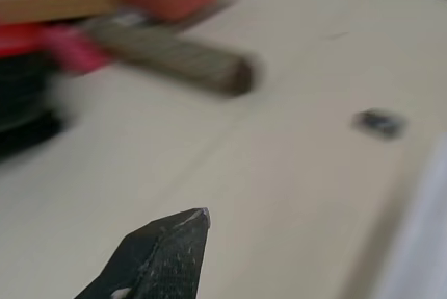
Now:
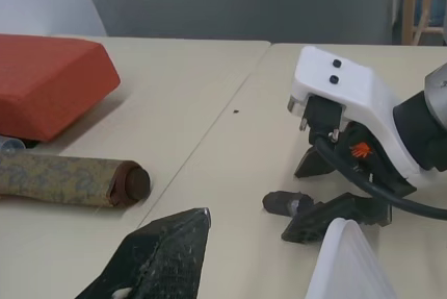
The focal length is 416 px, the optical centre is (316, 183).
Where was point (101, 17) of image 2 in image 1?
out of view
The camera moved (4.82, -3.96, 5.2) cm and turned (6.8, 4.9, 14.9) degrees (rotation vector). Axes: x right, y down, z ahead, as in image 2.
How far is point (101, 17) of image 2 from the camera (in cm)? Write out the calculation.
In image 1: out of view, so can't triangulate
Depth by eye ≈ 89.3 cm
